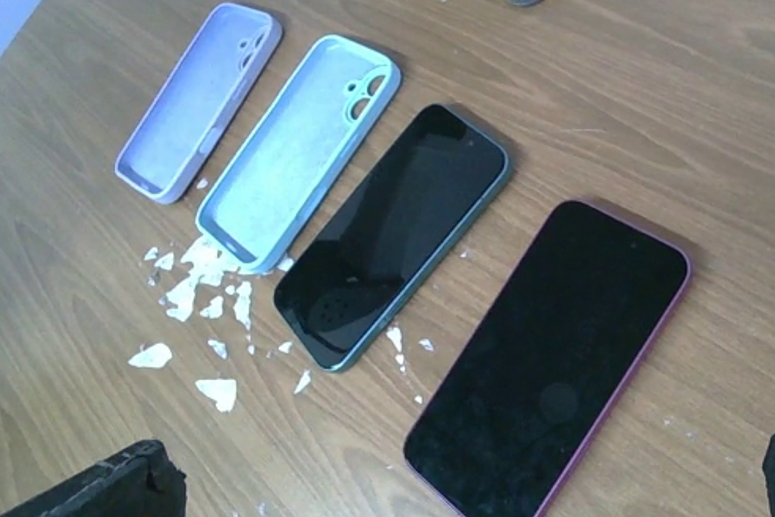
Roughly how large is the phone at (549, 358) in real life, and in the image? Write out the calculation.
Physical size ≈ 14.5 cm
Edge pixels: (453, 508), (634, 227)
Size in pixels = √((634 − 453)² + (508 − 227)²) = 334 px
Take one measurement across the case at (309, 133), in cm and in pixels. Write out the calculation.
Physical size ≈ 15.1 cm
Edge pixels: (227, 250), (369, 49)
Size in pixels = √((369 − 227)² + (250 − 49)²) = 246 px
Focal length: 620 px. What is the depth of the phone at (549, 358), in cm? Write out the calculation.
Depth = focal length × physical size / size in pixels = 620 × 14.5 / 334 = 26.9 cm
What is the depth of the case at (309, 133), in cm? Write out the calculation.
Depth = focal length × physical size / size in pixels = 620 × 15.1 / 246 = 38.1 cm
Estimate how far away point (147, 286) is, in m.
0.407
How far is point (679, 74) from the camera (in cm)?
29.5
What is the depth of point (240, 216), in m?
0.384
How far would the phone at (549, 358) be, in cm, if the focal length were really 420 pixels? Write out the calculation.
Depth = focal length × physical size / size in pixels = 420 × 14.5 / 334 = 18.2 cm
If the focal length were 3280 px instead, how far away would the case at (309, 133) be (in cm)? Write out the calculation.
Depth = focal length × physical size / size in pixels = 3280 × 15.1 / 246 = 201.3 cm
